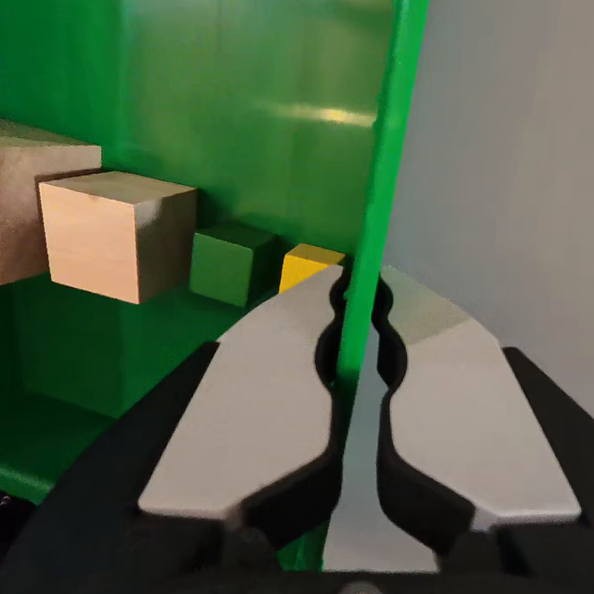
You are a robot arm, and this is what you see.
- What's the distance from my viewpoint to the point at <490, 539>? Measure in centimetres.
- I'd say 5.8 centimetres.
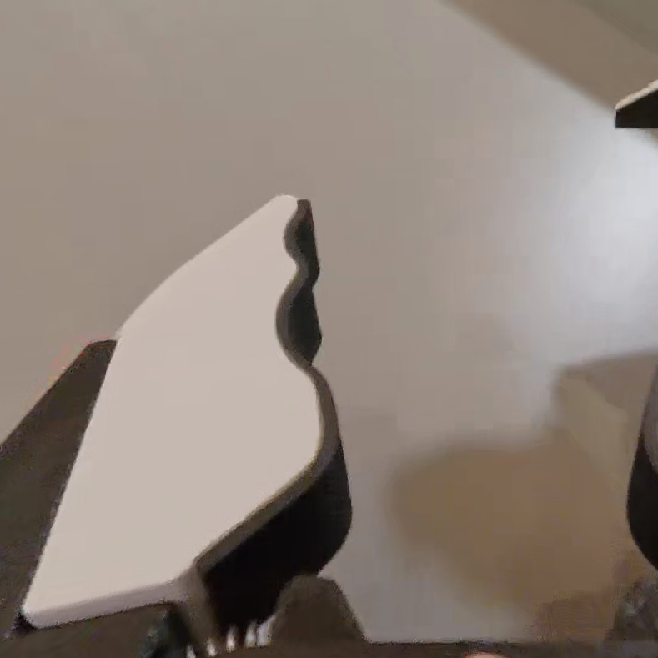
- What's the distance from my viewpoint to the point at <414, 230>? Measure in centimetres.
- I'd say 24.3 centimetres.
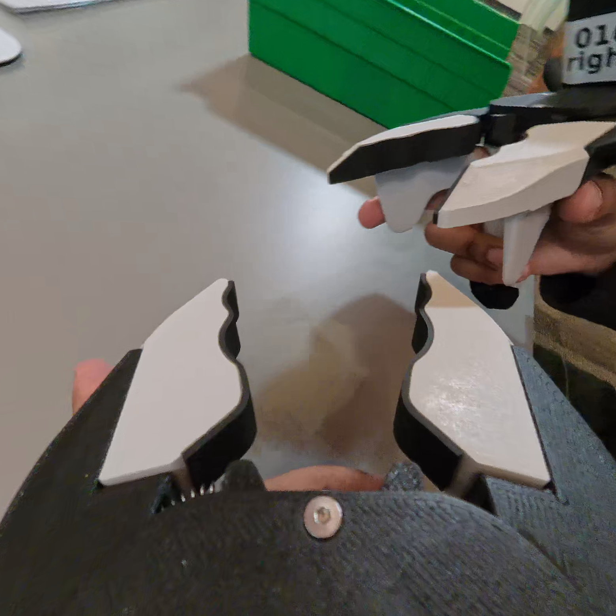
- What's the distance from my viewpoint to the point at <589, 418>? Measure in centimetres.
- I'd say 28.7 centimetres.
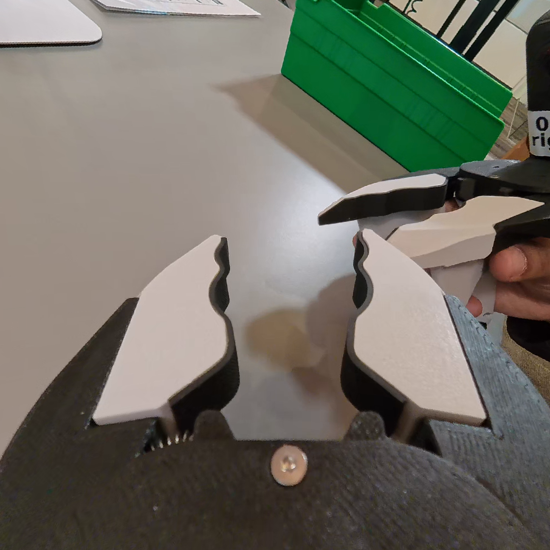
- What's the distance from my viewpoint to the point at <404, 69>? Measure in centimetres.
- I'd say 31.0 centimetres.
